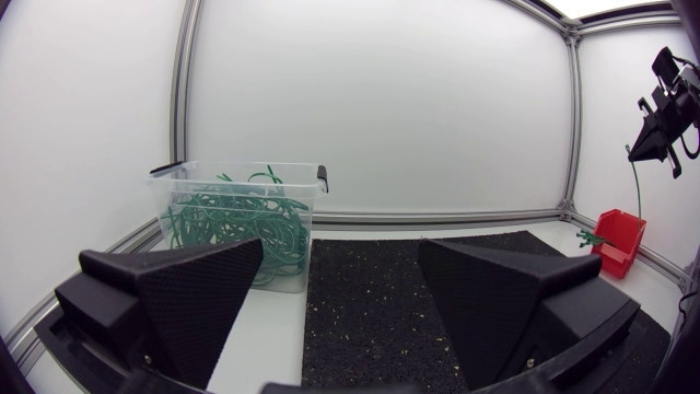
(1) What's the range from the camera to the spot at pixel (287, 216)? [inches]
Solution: 12.2 in
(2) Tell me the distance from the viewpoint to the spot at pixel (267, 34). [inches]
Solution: 21.5 in
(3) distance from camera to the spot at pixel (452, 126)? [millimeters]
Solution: 627 mm
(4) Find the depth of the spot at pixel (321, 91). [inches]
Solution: 23.2 in
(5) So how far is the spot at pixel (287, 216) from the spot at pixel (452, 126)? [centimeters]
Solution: 52.9 cm
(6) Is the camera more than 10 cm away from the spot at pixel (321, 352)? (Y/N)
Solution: Y
